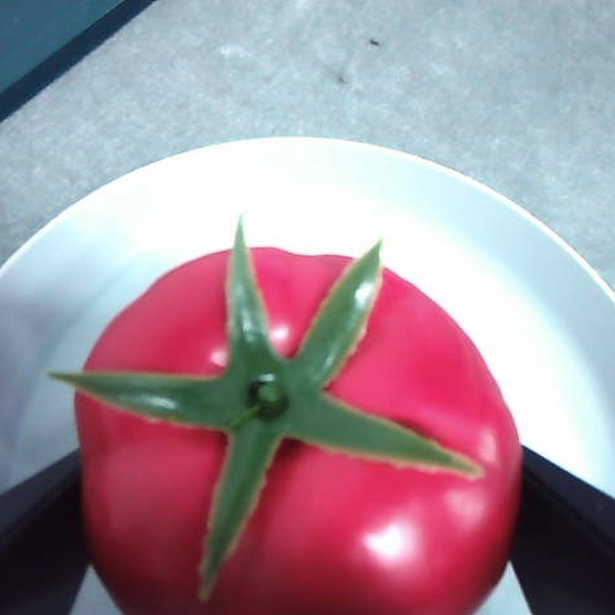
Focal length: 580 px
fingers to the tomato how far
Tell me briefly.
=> Measured from the fingertips, the tomato is 5.0 centimeters away.
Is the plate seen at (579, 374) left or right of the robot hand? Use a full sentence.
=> From the hand's current position, the plate is to the right.
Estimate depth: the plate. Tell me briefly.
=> The camera is separated from the plate by 16.7 centimeters.
